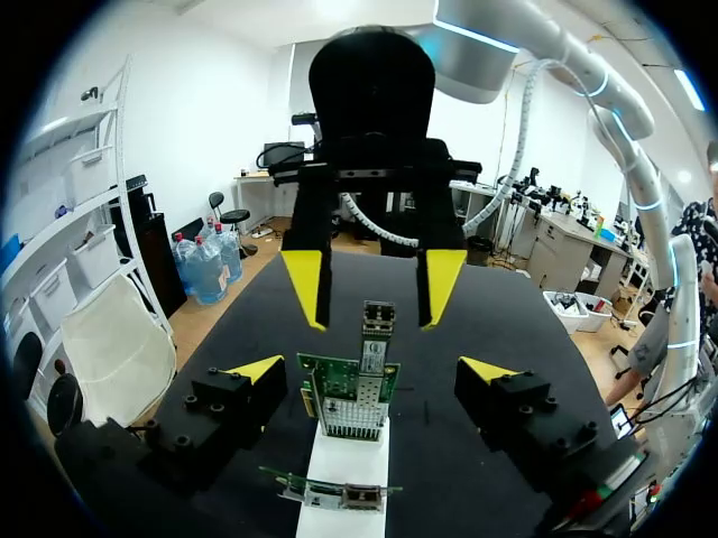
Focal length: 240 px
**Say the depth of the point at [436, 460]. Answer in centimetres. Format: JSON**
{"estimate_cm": 19.0}

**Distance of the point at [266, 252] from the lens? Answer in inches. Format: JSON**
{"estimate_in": 88.5}

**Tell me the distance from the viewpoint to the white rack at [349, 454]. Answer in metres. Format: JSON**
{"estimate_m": 0.188}

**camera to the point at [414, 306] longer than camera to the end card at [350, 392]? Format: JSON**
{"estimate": true}

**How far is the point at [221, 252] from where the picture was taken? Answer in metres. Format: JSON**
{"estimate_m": 1.532}

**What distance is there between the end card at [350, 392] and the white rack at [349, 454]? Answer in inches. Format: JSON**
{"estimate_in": 4.1}

